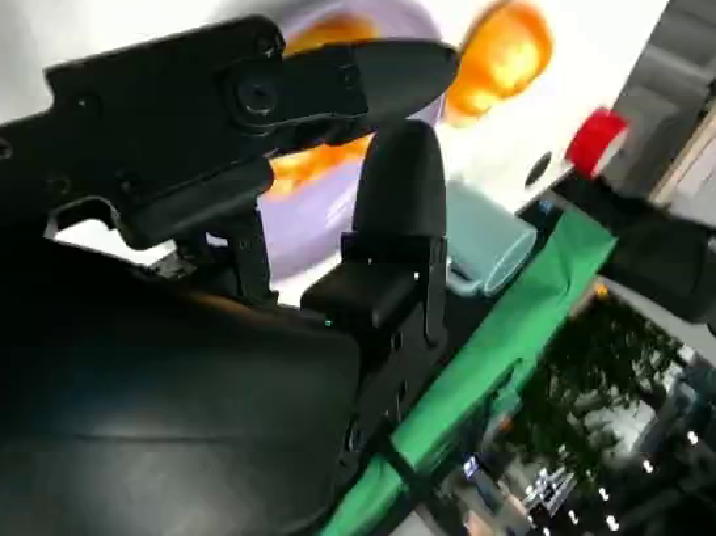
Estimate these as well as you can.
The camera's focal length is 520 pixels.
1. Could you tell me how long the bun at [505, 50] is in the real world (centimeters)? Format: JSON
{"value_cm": 10.2}
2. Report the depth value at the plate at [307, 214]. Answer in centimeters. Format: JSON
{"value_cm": 35.3}
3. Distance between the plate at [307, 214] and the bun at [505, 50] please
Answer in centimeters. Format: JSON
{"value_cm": 18.4}
